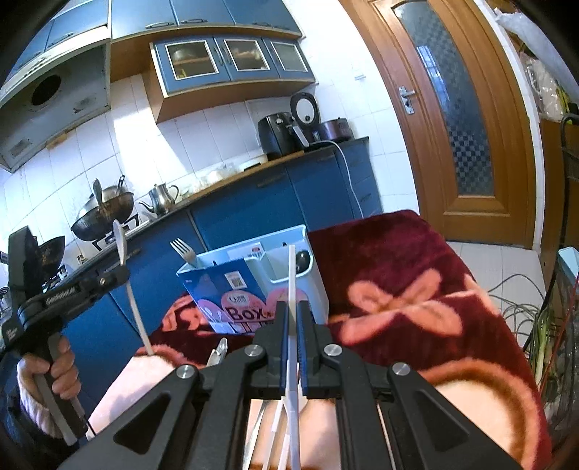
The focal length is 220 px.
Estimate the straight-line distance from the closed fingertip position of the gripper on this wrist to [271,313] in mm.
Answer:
149

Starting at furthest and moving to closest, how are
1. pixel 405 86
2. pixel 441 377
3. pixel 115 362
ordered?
pixel 405 86 → pixel 115 362 → pixel 441 377

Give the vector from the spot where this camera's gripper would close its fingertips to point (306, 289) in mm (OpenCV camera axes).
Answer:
(18, 8, 124)

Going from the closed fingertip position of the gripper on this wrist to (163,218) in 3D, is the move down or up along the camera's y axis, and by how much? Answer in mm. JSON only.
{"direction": "up", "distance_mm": 139}

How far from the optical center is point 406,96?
36.73 inches

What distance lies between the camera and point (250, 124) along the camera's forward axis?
1324 mm

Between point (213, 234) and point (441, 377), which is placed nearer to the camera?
point (441, 377)

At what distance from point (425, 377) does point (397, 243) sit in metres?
0.261

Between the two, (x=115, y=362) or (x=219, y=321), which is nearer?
(x=219, y=321)

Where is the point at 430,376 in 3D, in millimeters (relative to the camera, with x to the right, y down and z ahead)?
(124, 111, 144)

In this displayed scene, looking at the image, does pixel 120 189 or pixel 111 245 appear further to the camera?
pixel 120 189

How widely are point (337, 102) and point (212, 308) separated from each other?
1583mm

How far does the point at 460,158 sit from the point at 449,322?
4.155 ft

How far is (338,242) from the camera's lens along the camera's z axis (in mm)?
461

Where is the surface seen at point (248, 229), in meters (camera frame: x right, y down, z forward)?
(-0.159, -0.084, 0.843)

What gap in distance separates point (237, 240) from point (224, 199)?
0.161 meters

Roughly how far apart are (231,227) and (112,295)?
0.494 meters

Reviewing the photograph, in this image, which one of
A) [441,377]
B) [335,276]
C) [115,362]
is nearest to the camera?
[441,377]

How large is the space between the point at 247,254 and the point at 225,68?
1.151 metres

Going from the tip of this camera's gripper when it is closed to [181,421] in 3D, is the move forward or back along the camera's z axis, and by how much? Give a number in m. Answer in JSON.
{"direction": "back", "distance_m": 0.085}

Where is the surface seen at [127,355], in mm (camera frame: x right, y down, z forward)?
(-564, 365, 554)

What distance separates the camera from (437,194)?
114.2cm

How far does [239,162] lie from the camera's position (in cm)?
131.6

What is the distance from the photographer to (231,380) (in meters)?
0.061

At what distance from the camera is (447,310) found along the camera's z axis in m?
0.195

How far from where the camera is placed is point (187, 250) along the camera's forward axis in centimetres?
33.2

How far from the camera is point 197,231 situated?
2.384 ft
